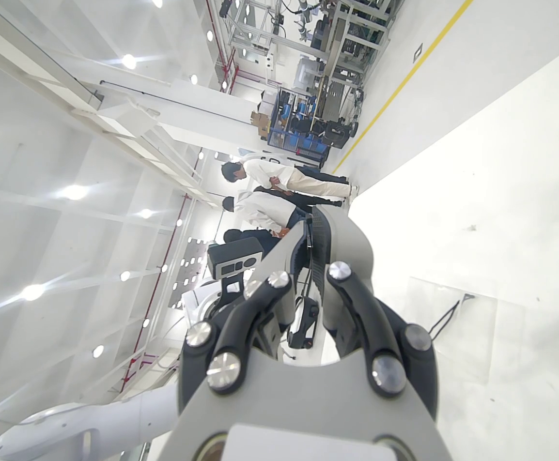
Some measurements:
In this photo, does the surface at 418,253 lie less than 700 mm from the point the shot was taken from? Yes
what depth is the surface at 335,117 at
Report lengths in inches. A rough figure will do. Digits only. 151
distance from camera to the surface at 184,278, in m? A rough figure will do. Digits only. 6.74
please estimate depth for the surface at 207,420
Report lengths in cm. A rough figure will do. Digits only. 6
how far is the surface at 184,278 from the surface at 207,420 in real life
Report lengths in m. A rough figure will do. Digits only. 7.31
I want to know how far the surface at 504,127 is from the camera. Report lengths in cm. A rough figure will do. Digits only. 24
